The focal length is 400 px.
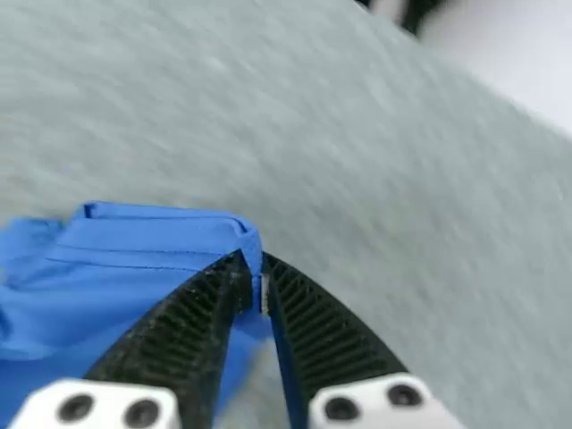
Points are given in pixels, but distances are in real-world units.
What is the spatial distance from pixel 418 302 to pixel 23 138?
1.018ft

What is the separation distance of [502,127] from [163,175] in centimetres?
30.1

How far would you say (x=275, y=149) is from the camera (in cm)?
30.9

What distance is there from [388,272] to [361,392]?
0.260 metres

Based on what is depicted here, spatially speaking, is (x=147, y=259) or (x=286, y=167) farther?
(x=286, y=167)

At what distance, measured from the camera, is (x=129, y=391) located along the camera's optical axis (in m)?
0.076

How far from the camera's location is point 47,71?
0.267 m

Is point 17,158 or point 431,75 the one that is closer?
point 17,158

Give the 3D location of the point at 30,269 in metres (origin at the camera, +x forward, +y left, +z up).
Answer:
(0.227, 0.140, -0.034)

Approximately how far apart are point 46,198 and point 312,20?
0.773ft

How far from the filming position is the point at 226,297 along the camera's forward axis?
116 mm

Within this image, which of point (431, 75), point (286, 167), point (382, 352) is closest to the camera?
point (382, 352)

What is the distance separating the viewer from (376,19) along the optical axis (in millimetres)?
342

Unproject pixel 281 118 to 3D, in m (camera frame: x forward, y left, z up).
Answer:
(0.312, 0.000, 0.069)

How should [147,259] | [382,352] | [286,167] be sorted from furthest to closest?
[286,167] → [147,259] → [382,352]

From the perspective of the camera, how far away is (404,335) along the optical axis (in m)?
0.327

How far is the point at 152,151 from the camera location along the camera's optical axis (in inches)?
11.11

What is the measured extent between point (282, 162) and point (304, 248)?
68mm

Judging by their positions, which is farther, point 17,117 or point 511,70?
point 511,70

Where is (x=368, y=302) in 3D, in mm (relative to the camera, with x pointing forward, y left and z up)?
(321, -69, -74)

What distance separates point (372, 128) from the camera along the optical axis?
33.3 centimetres

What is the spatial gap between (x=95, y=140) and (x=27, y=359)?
138mm

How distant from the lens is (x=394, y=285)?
32.8cm
